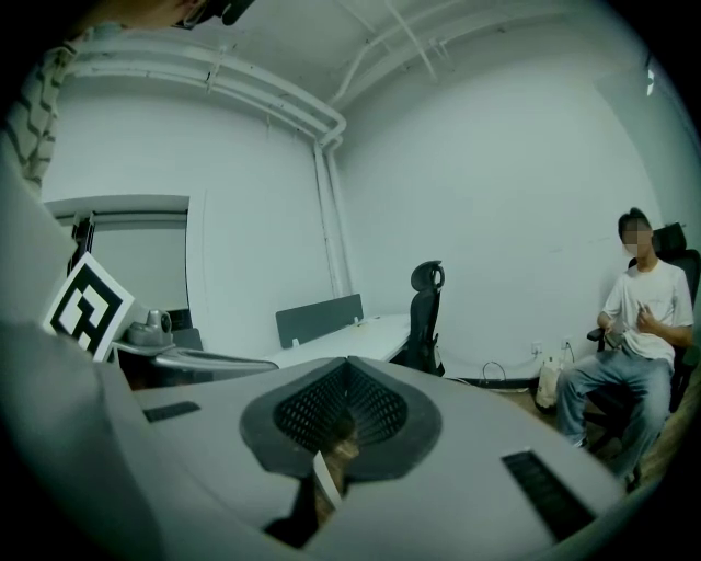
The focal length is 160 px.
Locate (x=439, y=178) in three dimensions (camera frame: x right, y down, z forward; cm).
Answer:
(76.8, -84.1, 115.4)

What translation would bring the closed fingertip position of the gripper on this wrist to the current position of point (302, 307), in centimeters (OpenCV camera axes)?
(-29.4, 13.9, 97.4)

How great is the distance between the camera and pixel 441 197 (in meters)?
1.17

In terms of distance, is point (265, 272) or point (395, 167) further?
point (395, 167)

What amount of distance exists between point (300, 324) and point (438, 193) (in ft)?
4.83

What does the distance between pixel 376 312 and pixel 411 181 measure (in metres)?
1.28

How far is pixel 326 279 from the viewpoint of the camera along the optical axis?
4.760 feet

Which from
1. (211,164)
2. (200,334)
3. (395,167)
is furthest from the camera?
(395,167)

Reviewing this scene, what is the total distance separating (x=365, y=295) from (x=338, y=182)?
4.276 feet

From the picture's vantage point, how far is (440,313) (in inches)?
49.91

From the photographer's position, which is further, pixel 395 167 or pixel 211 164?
pixel 395 167

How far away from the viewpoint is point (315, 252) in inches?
55.54

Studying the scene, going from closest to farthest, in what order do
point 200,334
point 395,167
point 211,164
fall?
point 200,334
point 211,164
point 395,167

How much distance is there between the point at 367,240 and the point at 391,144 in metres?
1.03

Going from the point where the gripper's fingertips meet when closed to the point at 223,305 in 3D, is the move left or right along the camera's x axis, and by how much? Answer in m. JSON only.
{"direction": "left", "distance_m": 0.707}

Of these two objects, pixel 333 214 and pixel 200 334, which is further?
pixel 333 214

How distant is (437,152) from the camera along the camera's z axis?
1.12 metres

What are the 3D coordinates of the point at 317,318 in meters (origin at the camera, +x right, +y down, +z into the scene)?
(-0.218, 0.282, 1.150)

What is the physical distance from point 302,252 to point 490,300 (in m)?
1.52

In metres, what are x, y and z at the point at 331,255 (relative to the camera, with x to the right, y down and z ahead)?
(-0.148, -0.207, 1.478)

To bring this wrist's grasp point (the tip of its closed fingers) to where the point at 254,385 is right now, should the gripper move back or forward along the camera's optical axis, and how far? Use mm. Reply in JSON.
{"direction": "back", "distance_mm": 38}

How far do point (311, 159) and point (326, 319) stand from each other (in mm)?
1658

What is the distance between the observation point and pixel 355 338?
1.02 metres

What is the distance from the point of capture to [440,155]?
1.11 meters

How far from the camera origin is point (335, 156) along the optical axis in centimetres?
180.6

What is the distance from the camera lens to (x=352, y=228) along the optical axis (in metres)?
1.72

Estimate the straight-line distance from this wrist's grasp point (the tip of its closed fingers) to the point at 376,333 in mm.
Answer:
1010
